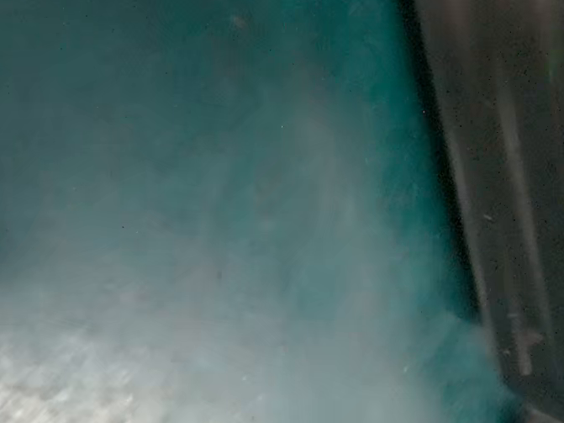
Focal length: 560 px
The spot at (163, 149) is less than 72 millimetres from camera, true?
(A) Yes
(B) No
(B) No
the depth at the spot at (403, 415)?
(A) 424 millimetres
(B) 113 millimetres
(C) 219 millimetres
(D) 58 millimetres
(C) 219 millimetres
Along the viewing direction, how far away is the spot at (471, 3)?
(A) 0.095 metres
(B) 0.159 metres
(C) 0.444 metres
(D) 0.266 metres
(B) 0.159 metres
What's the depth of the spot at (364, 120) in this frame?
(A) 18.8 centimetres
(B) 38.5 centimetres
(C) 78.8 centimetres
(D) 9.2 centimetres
(A) 18.8 centimetres
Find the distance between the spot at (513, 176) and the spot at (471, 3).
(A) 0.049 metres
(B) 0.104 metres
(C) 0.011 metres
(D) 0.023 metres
(A) 0.049 metres
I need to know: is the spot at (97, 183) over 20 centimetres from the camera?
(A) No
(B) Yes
(A) No
